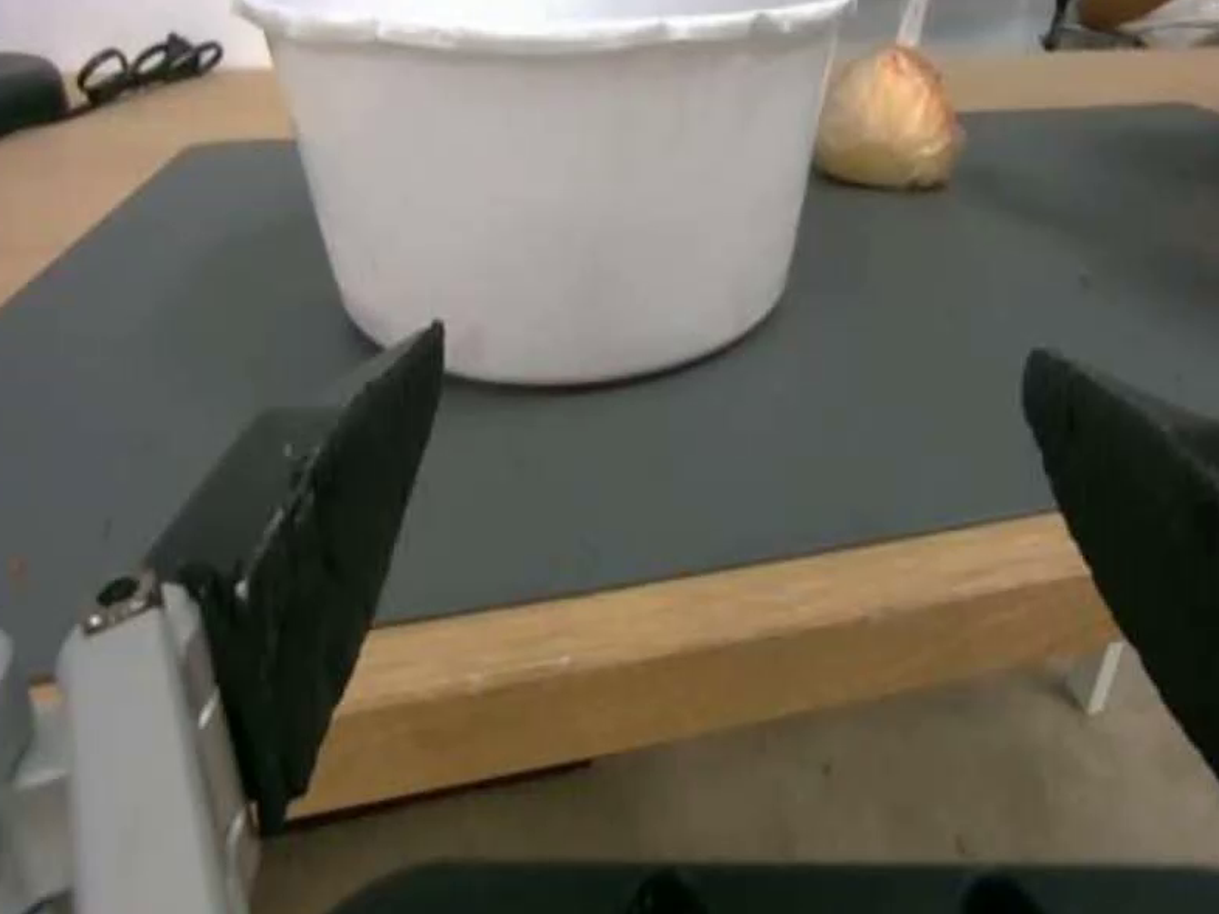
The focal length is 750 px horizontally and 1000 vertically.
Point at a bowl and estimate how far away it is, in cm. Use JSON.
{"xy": [551, 152], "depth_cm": 22.6}
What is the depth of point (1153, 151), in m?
0.544
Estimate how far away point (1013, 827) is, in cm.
104.6
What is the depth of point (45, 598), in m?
0.186
